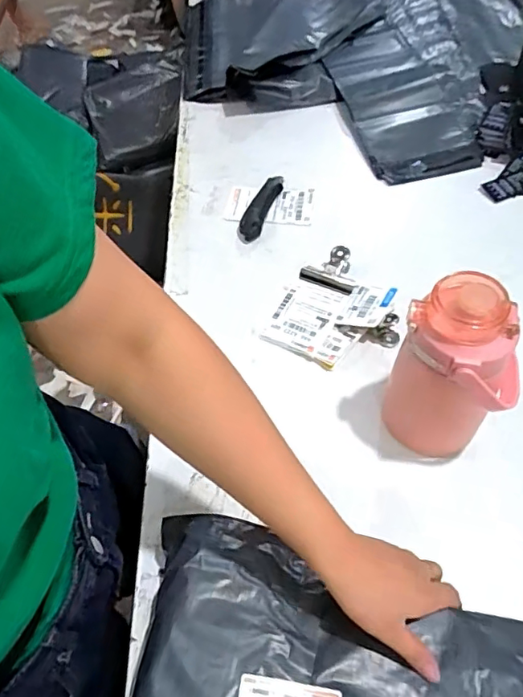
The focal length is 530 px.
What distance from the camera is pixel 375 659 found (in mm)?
407

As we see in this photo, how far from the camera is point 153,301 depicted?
33.3cm

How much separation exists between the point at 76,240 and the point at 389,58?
91.3 centimetres

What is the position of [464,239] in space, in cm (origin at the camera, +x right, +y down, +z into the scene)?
(31.5, -16.9, 83.2)

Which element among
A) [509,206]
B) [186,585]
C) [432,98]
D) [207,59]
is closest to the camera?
[186,585]

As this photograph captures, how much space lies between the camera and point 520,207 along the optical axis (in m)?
0.802

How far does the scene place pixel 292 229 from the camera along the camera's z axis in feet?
2.536

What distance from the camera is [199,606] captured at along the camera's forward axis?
423mm

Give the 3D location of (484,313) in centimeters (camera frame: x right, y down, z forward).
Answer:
(17.9, -2.8, 43.0)

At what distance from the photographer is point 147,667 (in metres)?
0.403

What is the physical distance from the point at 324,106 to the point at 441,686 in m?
0.864

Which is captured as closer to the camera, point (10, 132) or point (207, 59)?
point (10, 132)

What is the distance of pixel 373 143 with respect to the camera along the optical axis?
0.857 metres

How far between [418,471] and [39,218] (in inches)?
17.61

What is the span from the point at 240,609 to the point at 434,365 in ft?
0.846

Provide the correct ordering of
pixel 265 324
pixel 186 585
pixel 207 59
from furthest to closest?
1. pixel 207 59
2. pixel 265 324
3. pixel 186 585

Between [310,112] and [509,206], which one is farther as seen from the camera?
[310,112]

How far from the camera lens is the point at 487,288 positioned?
1.460 ft

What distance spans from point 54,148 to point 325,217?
25.78 inches

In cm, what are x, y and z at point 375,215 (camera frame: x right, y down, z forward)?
(18.3, -21.3, 85.7)

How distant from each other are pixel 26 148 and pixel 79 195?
0.115 feet

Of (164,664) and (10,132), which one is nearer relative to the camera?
(10,132)

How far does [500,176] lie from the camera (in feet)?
2.674
